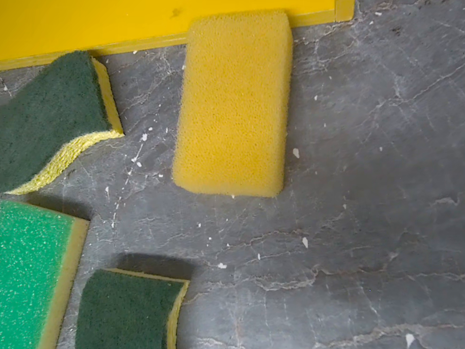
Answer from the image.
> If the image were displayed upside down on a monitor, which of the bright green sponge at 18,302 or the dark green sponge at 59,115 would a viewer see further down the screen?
The dark green sponge.
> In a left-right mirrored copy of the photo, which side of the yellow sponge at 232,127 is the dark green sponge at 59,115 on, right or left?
Right.
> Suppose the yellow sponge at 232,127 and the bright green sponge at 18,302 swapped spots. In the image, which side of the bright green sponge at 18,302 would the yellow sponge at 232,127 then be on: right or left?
Left.
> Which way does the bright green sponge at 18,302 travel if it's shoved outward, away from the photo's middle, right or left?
Left.
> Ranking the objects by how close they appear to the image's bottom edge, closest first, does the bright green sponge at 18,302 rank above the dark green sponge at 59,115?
Yes.
